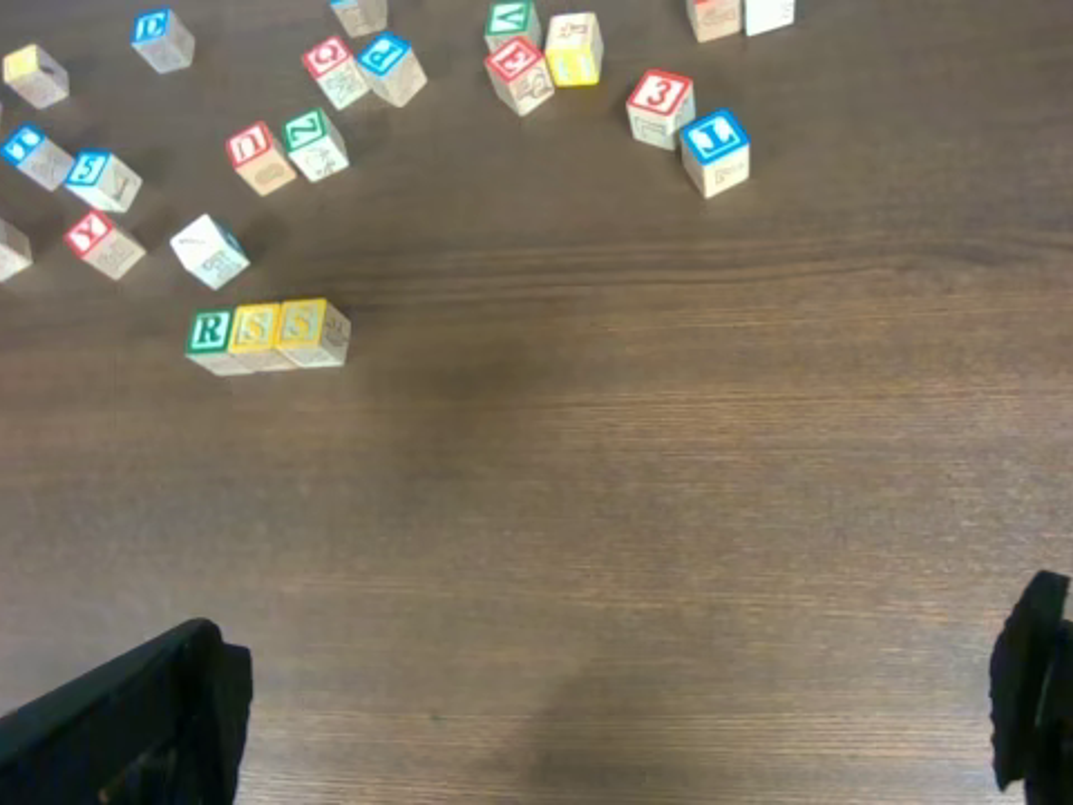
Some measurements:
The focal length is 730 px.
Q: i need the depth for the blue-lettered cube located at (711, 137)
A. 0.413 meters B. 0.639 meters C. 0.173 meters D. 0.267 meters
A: A.
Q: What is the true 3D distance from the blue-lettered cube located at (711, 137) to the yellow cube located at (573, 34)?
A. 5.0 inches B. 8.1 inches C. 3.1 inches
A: A.
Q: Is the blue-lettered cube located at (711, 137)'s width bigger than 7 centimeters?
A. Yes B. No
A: B.
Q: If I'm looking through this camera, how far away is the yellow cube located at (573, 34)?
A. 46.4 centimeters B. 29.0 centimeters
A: A.
